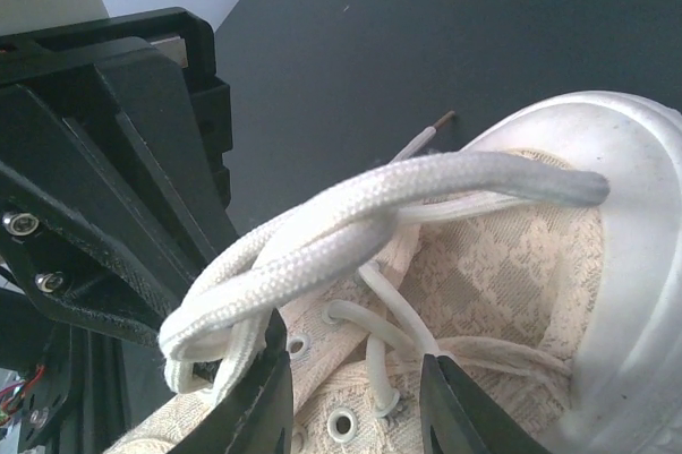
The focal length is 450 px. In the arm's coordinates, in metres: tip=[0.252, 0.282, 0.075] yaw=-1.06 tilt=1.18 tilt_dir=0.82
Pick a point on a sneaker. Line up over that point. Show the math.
Sneaker: at (565, 302)
Going straight down, the gripper lands at: (356, 379)
Gap right in the picture: about 0.041 m
Gap up in the picture: about 0.015 m
Picture right, in the arm's axes = (cos(yaw), sin(yaw)) = (cos(-1.06), sin(-1.06)) = (0.489, -0.872)
Picture up, in the arm's axes = (-sin(yaw), cos(yaw)) = (0.872, 0.489)
Move = gap right * picture right + gap up * picture up = 0.041 * (0.489, -0.872) + 0.015 * (0.872, 0.489) = (0.033, -0.028) m
New position = tip + move = (0.252, 0.282) + (0.033, -0.028) = (0.285, 0.254) m
Distance to move = sqrt(0.033^2 + (-0.028)^2) = 0.043 m
Lined up before the move (within 0.02 m)? 0.043 >= 0.02, so no
